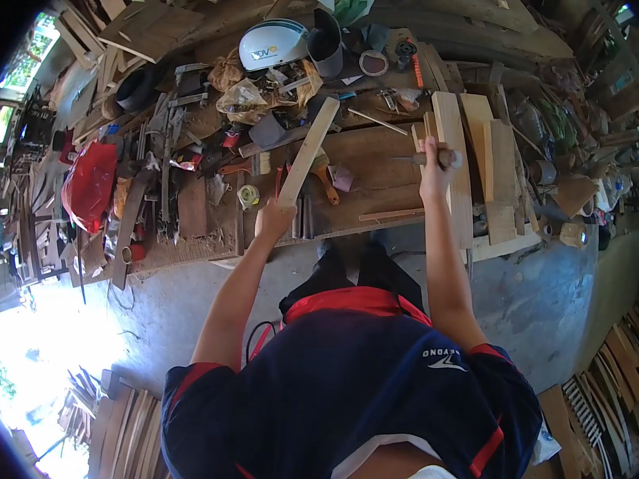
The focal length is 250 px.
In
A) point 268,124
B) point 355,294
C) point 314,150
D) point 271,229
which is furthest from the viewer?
point 268,124

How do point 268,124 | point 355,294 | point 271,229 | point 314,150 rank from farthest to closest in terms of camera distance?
1. point 268,124
2. point 314,150
3. point 271,229
4. point 355,294

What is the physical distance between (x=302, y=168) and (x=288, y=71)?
348 millimetres

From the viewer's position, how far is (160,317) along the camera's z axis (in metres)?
1.614

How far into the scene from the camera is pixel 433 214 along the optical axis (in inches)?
16.53

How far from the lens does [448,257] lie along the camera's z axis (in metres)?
0.392

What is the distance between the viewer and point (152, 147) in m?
0.718

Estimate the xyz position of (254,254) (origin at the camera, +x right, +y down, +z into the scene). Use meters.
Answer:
(-0.138, 0.031, 0.508)

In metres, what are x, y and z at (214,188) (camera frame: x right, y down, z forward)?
(-0.365, -0.177, 0.780)

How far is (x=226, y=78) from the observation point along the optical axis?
641mm

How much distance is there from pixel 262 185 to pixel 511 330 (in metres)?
1.854

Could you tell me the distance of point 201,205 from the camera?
77.0 centimetres

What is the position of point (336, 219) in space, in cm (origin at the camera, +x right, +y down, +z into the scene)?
(5.0, -6.2, 74.3)

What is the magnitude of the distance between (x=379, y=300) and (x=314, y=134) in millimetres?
448

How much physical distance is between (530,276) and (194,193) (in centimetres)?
208.2

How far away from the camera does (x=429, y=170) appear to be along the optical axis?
40.5 centimetres

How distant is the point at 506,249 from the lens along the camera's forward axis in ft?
4.159

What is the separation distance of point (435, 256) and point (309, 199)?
1.382ft

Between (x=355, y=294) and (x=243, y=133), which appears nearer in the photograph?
(x=355, y=294)

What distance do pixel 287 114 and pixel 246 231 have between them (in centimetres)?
40.4

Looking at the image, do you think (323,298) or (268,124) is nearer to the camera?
(323,298)

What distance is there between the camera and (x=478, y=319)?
132.4cm

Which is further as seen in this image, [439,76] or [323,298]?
[439,76]
